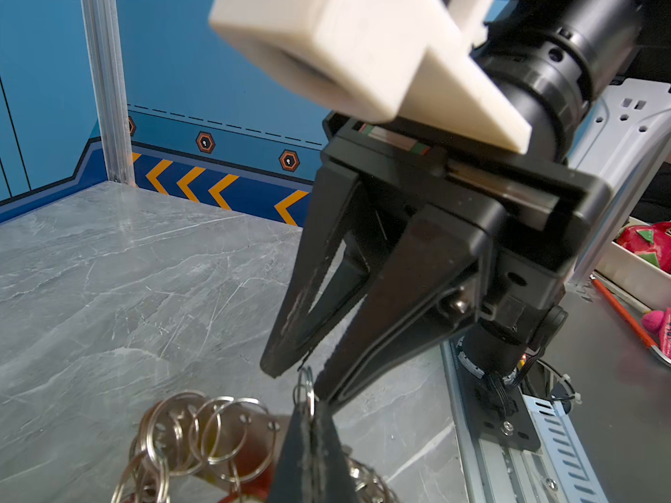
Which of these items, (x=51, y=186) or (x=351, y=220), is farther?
(x=51, y=186)

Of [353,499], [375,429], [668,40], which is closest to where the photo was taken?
[353,499]

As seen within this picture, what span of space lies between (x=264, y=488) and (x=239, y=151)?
671 millimetres

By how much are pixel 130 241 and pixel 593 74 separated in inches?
23.18

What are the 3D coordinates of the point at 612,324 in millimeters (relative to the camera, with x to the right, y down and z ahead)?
(467, 114, 587)

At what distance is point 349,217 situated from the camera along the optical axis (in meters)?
0.121

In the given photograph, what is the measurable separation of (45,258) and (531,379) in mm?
687

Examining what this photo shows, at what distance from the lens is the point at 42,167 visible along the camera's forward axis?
56.3cm

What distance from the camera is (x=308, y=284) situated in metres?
0.118

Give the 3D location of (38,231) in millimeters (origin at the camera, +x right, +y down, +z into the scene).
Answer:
(-483, -30, 481)

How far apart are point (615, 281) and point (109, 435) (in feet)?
2.827

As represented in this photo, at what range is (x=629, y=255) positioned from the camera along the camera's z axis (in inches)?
25.96

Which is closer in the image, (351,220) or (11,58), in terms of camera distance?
(351,220)

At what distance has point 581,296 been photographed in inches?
25.49

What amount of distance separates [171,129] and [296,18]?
771mm

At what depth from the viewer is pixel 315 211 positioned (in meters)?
0.122

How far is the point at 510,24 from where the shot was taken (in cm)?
13.5

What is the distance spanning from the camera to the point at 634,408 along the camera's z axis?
0.436 meters

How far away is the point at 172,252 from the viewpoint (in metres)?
0.508

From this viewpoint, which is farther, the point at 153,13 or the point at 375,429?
the point at 153,13

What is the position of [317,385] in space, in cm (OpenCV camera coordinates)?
(-0.7, 4.2, 10.9)

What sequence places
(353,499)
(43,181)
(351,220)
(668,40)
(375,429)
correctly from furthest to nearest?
(43,181) > (375,429) > (668,40) > (351,220) > (353,499)

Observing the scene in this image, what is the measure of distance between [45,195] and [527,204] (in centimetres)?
79.8
